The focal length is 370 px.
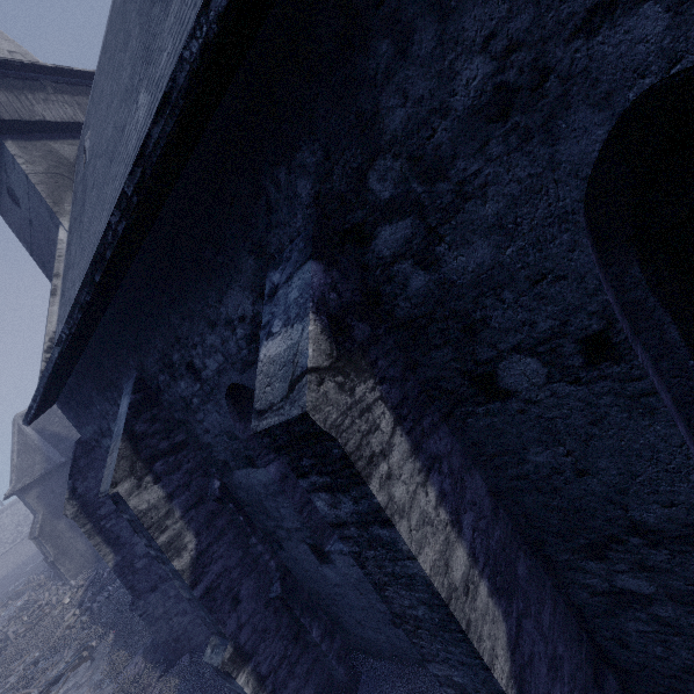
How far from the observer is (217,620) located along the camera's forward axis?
203 inches

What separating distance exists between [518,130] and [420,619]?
10.4 feet

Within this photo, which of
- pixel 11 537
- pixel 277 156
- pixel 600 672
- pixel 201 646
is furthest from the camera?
pixel 11 537

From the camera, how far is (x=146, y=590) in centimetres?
880

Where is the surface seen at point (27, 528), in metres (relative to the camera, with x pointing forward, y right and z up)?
(59.20, -51.89, -29.55)

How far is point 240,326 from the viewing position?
3.95 meters

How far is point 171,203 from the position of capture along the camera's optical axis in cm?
367

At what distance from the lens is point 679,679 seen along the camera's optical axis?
3.04 m

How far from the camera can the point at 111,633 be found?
43.9 feet

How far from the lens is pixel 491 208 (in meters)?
2.25

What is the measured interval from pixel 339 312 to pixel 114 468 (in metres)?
4.35

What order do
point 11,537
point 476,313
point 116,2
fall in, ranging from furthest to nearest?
point 11,537
point 116,2
point 476,313

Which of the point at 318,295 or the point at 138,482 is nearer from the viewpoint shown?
the point at 318,295

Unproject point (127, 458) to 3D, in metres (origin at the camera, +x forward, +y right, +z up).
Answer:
(5.18, -3.10, -1.58)

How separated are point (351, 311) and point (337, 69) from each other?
154cm

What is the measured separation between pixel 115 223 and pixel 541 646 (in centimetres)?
504

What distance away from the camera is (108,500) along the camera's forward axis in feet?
28.4

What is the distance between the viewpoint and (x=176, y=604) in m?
8.95

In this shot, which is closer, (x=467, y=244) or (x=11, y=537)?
(x=467, y=244)

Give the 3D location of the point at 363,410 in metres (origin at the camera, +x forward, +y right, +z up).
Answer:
(2.54, 0.12, -0.44)

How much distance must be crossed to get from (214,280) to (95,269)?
1269mm

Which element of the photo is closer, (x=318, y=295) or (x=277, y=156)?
(x=318, y=295)

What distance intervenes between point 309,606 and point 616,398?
590 centimetres
